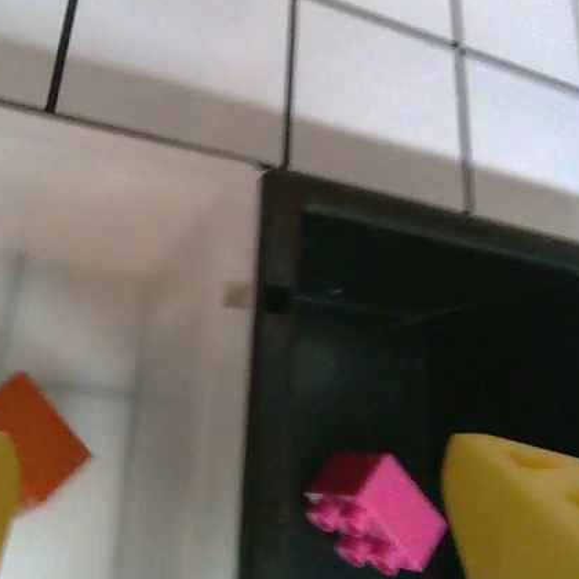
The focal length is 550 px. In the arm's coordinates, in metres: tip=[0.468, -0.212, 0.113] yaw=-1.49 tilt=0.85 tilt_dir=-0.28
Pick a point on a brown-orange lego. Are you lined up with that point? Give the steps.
Brown-orange lego: pixel (24, 436)
Going straight down, the gripper lands at: (172, 456)
Gap right in the image ≈ -0.032 m
Gap up in the image ≈ 0.005 m
Image right, in the arm's axes = (cos(yaw), sin(yaw)) = (cos(-1.49), sin(-1.49)) = (0.081, -0.997)
Image up, in the arm's axes = (-sin(yaw), cos(yaw)) = (0.997, 0.081)
Move = gap right × image right + gap up × image up = -0.032 × (0.081, -0.997) + 0.005 × (0.997, 0.081) = (0.002, 0.032) m
Target = tip + move = (0.468, -0.212) + (0.002, 0.032) = (0.470, -0.180) m
Length of the move = √(0.002² + 0.032²) = 0.032 m
Lined up (within 0.02 m)? 0.032 ≥ 0.02, so no
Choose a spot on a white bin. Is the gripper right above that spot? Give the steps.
White bin: pixel (189, 328)
Going straight down, the gripper lands at: (172, 456)
Gap right in the image ≈ 0.005 m
Gap up in the image ≈ 0.031 m
Image right, in the arm's axes = (cos(yaw), sin(yaw)) = (cos(-1.49), sin(-1.49)) = (0.081, -0.997)
Image up, in the arm's axes = (-sin(yaw), cos(yaw)) = (0.997, 0.081)
Move = gap right × image right + gap up × image up = 0.005 × (0.081, -0.997) + 0.031 × (0.997, 0.081) = (0.031, -0.002) m
Target = tip + move = (0.468, -0.212) + (0.031, -0.002) = (0.499, -0.214) m
Length of the move = √(0.031² + (-0.002)²) = 0.031 m
Lined up (within 0.02 m)? 0.031 ≥ 0.02, so no
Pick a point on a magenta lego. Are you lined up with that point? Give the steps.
Magenta lego: pixel (378, 512)
Going straight down, the gripper lands at: (172, 456)
Gap right in the image ≈ 0.077 m
Gap up in the image ≈ -0.018 m
Image right, in the arm's axes = (cos(yaw), sin(yaw)) = (cos(-1.49), sin(-1.49)) = (0.081, -0.997)
Image up, in the arm's axes = (-sin(yaw), cos(yaw)) = (0.997, 0.081)
Move = gap right × image right + gap up × image up = 0.077 × (0.081, -0.997) + (-0.018) × (0.997, 0.081) = (-0.012, -0.078) m
Target = tip + move = (0.468, -0.212) + (-0.012, -0.078) = (0.456, -0.290) m
Length of the move = √((-0.012)² + (-0.078)²) = 0.079 m
Lined up (within 0.02 m)? 0.079 ≥ 0.02, so no
